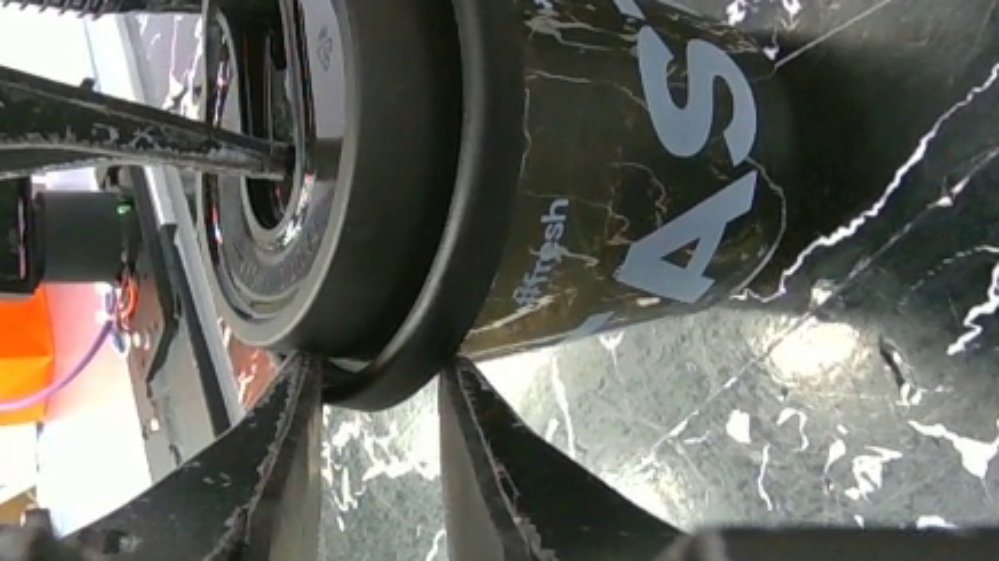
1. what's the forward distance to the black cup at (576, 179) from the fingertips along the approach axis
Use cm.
1.4 cm.
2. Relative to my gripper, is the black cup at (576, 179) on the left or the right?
Right.
